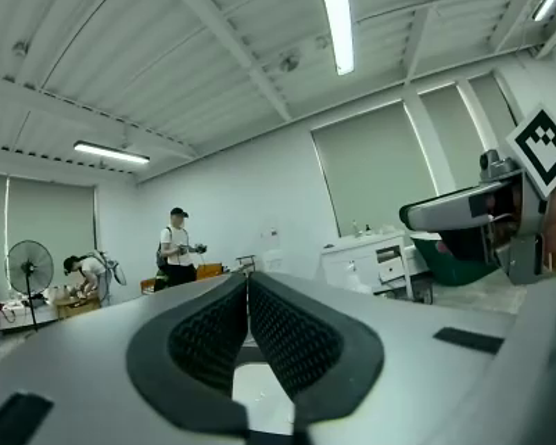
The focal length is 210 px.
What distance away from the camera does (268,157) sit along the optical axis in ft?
10.946

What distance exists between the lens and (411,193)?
2907mm

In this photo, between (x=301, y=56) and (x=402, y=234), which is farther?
(x=402, y=234)

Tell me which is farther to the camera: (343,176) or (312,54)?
(343,176)

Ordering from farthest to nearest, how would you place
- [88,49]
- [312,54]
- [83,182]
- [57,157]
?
[83,182] → [57,157] → [312,54] → [88,49]

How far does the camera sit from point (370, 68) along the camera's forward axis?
89.90 inches

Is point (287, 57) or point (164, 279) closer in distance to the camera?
point (287, 57)

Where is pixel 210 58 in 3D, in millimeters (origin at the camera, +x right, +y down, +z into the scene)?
(-608, -1541, 1517)

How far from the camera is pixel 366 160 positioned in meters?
3.013

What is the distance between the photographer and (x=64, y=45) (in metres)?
0.727

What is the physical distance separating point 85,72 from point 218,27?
1.382m

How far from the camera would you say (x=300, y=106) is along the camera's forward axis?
285.7cm

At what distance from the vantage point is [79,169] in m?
2.830

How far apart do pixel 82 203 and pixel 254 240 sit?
11.230 feet

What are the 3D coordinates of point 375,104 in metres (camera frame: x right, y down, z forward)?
(1.581, -1.741, 2.841)

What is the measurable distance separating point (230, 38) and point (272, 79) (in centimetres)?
101.3

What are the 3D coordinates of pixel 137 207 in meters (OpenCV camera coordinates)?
(-3.178, -0.235, 4.142)

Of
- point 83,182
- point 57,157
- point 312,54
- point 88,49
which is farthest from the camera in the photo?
point 83,182

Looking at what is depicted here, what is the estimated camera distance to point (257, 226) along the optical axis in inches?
136.04

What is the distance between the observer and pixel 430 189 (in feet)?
9.260

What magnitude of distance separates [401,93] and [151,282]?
538.5cm

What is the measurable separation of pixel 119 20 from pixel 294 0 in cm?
140.5

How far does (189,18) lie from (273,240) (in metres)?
2.725
